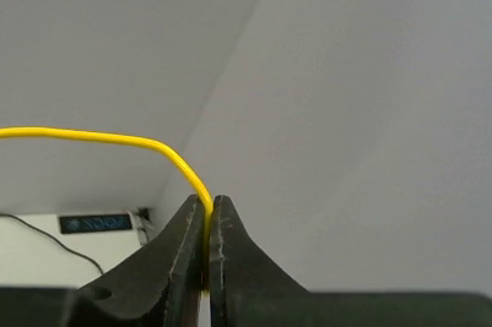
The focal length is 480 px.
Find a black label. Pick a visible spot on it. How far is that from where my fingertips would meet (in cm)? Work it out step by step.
Where the fingertips would meet: pixel (208, 206), depth ≈ 14.9 cm
Black label: pixel (71, 224), depth ≈ 70.7 cm
Forward = object depth − fingertip depth = 70.7 − 14.9 = 55.8 cm
Right of the fingertips ≈ -22.5 cm
Down from the fingertips ≈ 8.9 cm
Total distance = √(forward² + right² + down²) = √(55.8² + (-22.5)² + 8.9²) = 60.8 cm
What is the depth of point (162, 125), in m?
0.652
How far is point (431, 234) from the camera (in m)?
0.344
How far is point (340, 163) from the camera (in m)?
0.424
